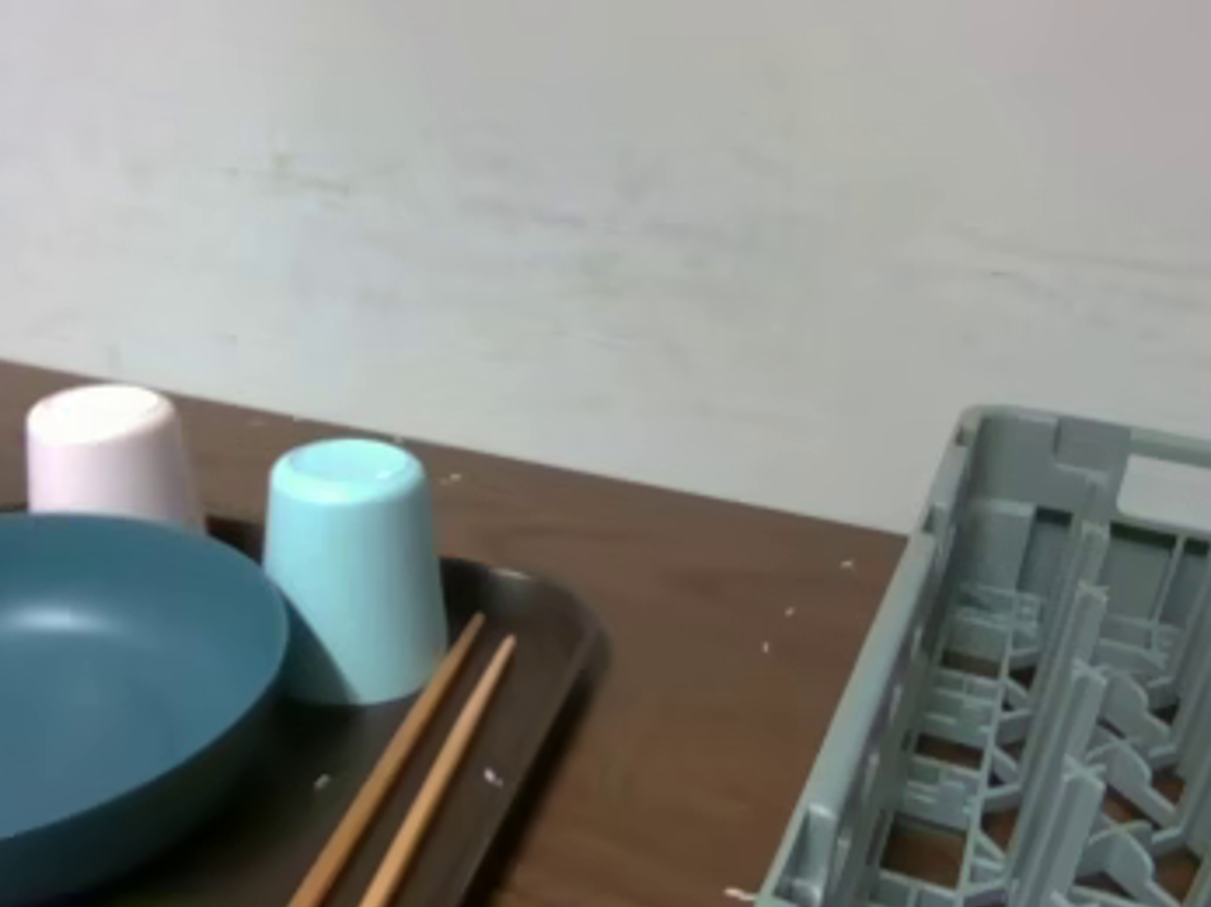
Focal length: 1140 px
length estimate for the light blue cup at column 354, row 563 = 0.100 m
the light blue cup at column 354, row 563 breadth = 0.061 m
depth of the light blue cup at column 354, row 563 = 0.408 m
